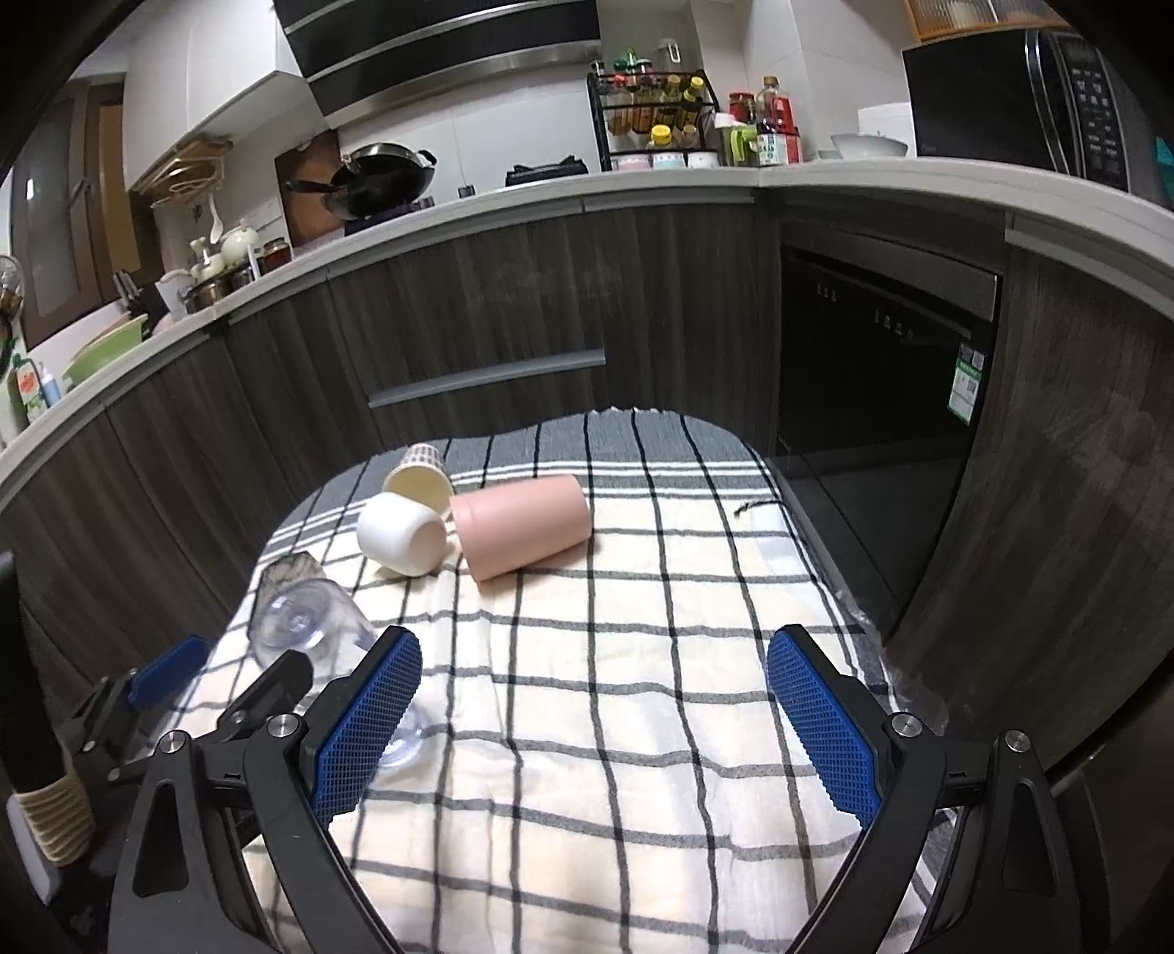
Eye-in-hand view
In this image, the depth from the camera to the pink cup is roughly 339 millimeters.
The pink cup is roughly 65 millimeters across.
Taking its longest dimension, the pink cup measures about 103 millimeters.
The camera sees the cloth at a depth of 219 millimeters.
